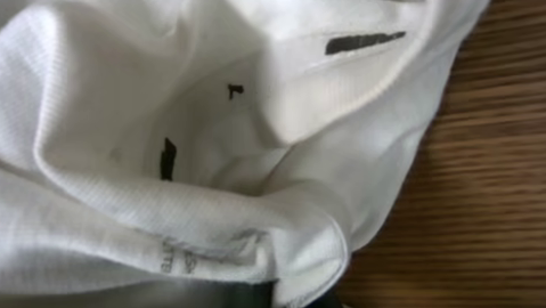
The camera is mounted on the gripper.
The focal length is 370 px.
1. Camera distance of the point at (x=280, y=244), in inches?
I'd say 3.2 in.
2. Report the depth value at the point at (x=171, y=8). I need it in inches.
Around 3.9 in.
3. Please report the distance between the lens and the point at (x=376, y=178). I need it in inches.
Close to 3.5 in.
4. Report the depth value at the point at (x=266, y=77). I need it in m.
Somewhere near 0.093 m.
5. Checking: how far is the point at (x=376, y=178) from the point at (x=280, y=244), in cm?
About 2.8 cm, straight-line.
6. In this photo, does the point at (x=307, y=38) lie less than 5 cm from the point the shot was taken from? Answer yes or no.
no
